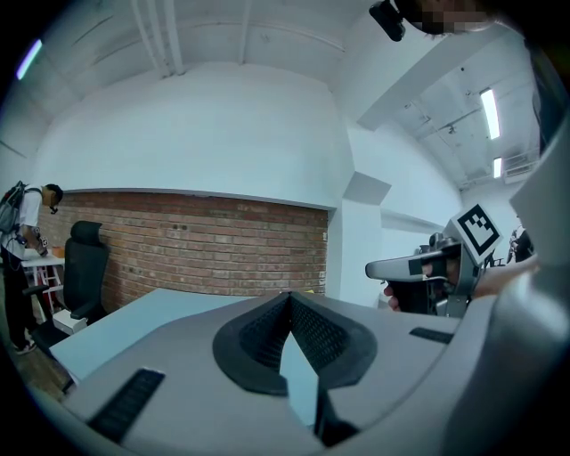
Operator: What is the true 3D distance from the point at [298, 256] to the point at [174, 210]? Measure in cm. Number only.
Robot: 95.7
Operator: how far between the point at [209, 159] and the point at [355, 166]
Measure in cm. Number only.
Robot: 94.8
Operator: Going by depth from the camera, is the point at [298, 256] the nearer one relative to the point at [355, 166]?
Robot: No
